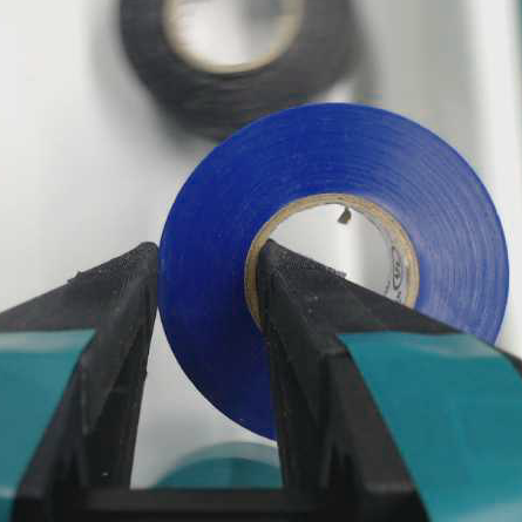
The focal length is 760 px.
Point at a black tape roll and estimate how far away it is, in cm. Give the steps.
Location: (214, 102)
Endpoints: (124, 49), (352, 49)
Span in pixels = 352 - 124 = 228 px
Actual span ≈ 6.4 cm
Depth = focal length × actual span / span in pixels = 760 × 6.4 / 228 = 21.3 cm
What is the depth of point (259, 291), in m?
0.14
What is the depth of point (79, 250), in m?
0.24
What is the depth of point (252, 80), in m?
0.21
